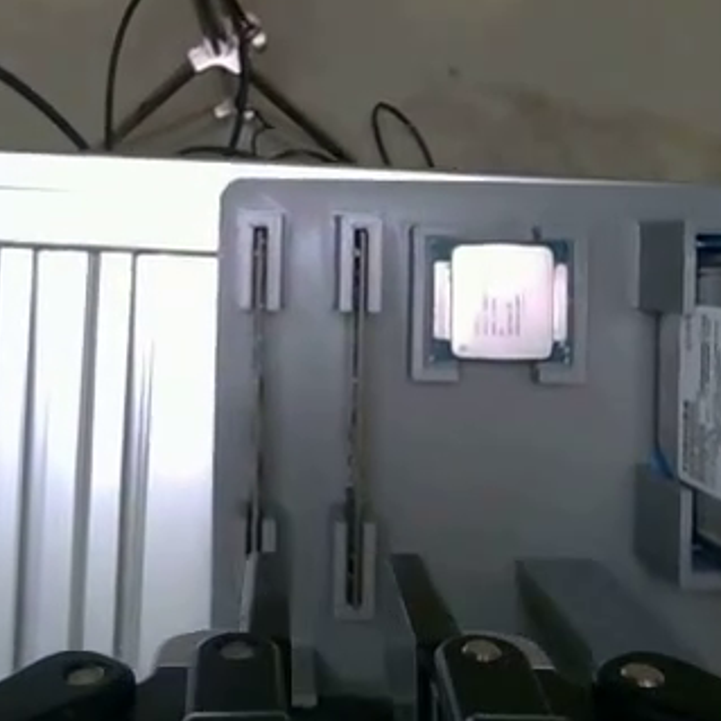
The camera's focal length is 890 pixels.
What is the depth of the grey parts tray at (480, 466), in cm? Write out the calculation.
True size ≈ 16.5 cm
Edge pixels: (217, 435), (651, 443)
Apparent size = √((651 − 217)² + (443 − 435)²) = 434 px
Depth = focal length × true size / apparent size = 890 × 16.5 / 434 = 33.8 cm
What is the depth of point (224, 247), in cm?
34.2
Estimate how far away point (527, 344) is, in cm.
32.5
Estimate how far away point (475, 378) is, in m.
0.338
